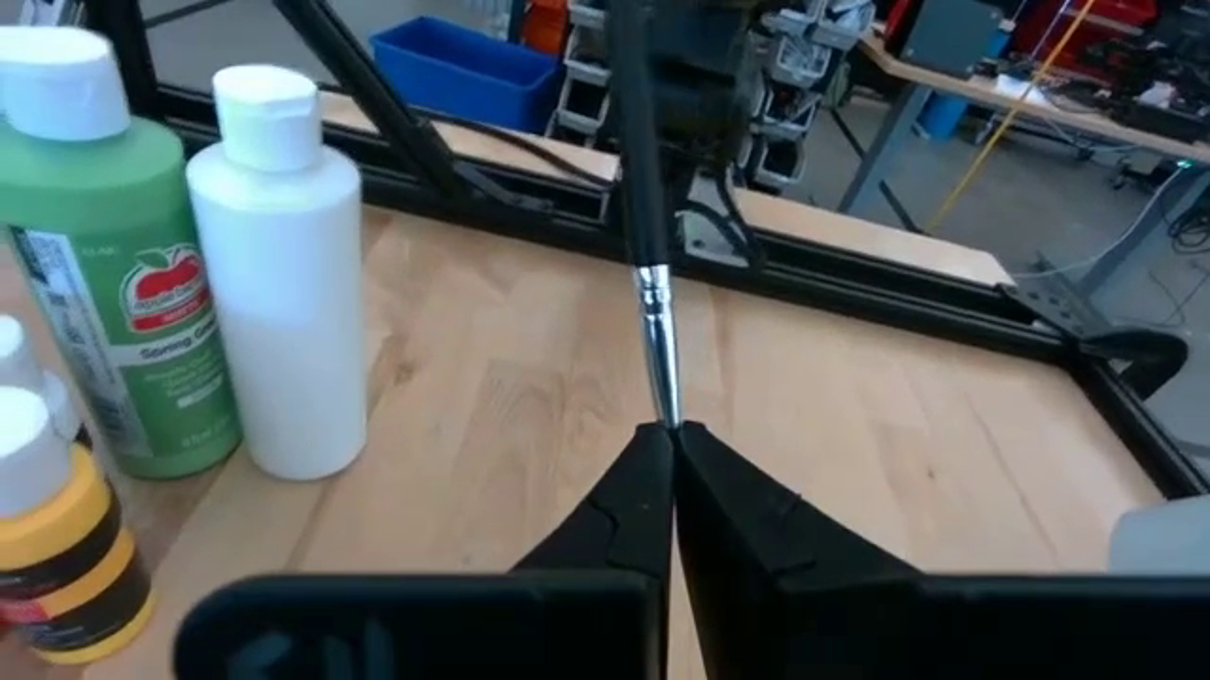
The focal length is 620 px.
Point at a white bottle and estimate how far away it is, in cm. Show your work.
Pixel: (275, 186)
Endpoints: (212, 286), (360, 254)
Size in the image = √((360 - 212)² + (286 - 254)²) = 151 px
Physical size ≈ 4.7 cm
Distance from the camera = focal length · physical size / size in the image = 620 · 4.7 / 151 = 19.3 cm
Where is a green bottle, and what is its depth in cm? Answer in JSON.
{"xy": [95, 195], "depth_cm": 17.0}
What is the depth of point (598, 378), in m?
0.356
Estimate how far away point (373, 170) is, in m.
0.436
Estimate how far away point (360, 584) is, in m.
0.036
